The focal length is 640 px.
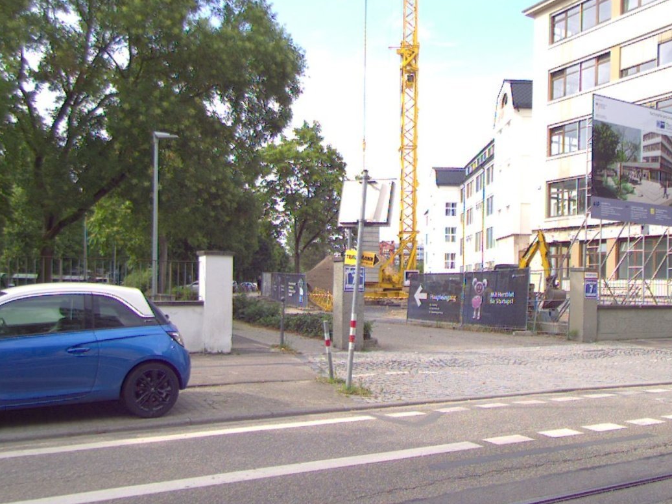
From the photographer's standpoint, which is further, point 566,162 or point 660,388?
point 566,162

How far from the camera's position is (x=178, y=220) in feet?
86.1

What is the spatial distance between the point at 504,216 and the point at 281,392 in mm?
54907

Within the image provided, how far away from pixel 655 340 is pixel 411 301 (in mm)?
9918

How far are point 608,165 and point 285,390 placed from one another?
14210mm

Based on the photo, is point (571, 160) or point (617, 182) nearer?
point (617, 182)

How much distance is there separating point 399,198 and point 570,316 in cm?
2573

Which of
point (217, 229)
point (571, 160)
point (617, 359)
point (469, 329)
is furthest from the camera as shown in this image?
point (571, 160)

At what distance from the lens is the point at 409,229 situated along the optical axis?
42316mm

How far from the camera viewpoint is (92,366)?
699 cm

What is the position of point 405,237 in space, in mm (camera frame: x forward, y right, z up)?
(42953, 4693, 923)

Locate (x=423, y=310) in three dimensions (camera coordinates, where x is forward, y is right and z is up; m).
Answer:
(24.24, 3.35, -2.15)

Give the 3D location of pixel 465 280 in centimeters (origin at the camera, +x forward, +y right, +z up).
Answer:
(2220, 454, -97)

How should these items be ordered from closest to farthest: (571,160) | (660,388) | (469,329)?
(660,388) < (469,329) < (571,160)

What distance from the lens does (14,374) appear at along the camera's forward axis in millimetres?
6646

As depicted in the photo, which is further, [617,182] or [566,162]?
[566,162]

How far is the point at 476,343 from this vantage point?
601 inches

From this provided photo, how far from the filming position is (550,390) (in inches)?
371

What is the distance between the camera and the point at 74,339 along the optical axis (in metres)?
6.95

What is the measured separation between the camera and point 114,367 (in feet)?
23.3

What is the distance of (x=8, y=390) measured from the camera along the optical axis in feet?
21.6

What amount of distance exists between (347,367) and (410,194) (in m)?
33.3

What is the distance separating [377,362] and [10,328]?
6.31 m
